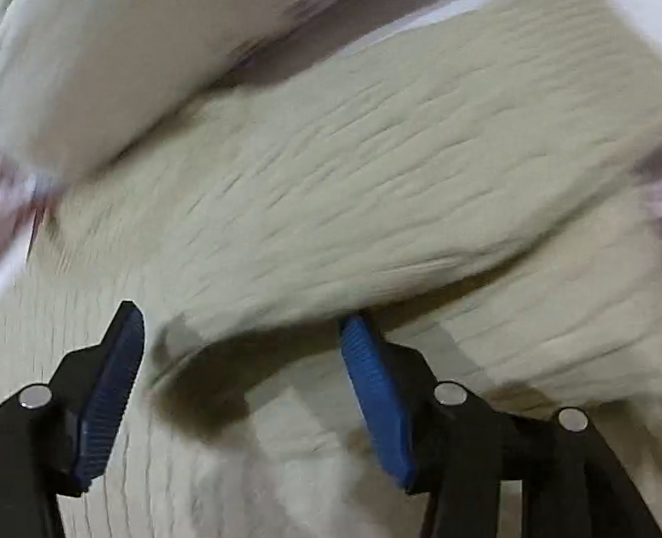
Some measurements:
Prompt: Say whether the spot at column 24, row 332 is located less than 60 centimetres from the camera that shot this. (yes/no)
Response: Yes

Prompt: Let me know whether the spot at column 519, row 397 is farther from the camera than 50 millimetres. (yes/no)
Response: Yes

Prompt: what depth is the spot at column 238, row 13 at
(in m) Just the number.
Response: 0.205

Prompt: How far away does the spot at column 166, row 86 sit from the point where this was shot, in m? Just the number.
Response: 0.239

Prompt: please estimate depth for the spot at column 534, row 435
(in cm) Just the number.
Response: 7.8

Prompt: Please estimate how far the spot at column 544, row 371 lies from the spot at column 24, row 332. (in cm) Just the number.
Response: 33.4

